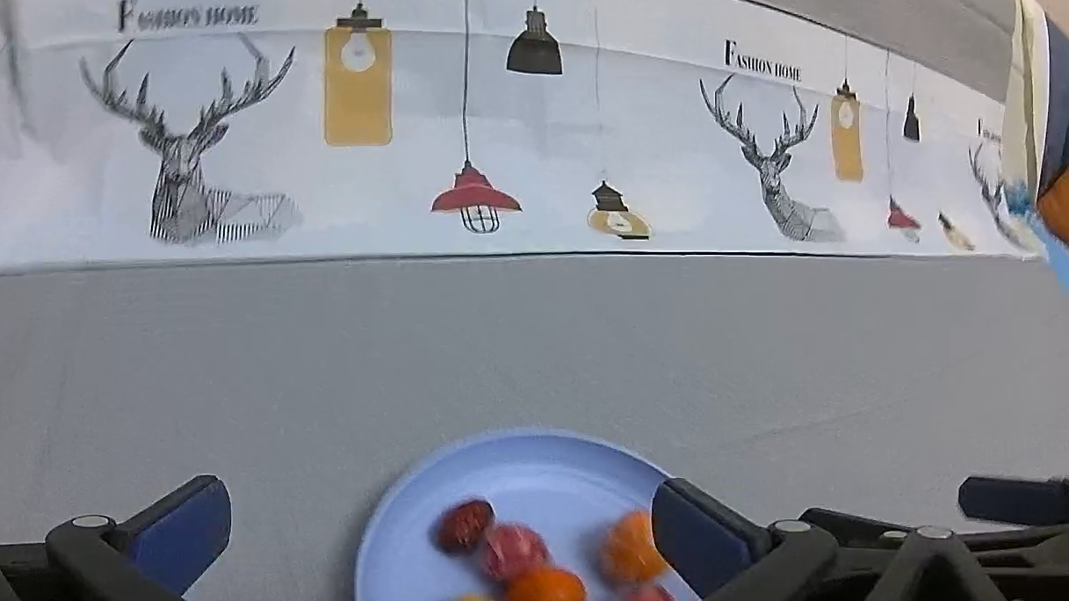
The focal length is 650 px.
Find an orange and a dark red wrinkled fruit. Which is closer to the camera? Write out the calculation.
Orange: pixel (545, 600), depth: about 27.3 cm
Dark red wrinkled fruit: pixel (462, 529), depth: about 31.5 cm
Depths: 27.3 < 31.5
Closer to the camera: orange
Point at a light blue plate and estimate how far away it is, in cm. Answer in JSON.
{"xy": [564, 485], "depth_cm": 35.6}
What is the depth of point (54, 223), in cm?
46.6
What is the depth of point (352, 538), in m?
0.321
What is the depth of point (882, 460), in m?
0.408
